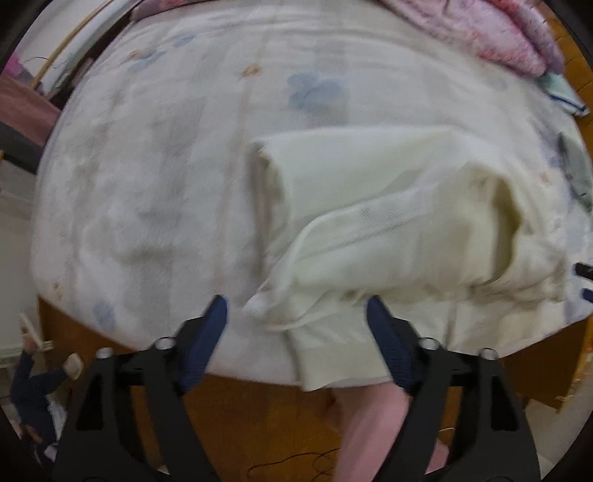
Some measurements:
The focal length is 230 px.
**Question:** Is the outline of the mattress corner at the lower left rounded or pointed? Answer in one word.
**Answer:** Rounded

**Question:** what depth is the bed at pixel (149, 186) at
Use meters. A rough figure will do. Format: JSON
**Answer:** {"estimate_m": 0.28}

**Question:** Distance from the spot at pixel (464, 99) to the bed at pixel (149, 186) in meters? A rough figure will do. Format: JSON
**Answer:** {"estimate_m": 0.56}

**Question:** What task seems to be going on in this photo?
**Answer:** A piece of clothing seems to be getting folded on a bed.

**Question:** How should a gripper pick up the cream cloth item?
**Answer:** Pinch an edge and lift gently

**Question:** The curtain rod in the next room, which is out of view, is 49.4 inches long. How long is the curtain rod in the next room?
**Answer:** The curtain rod in the next room is 49.4 inches long.

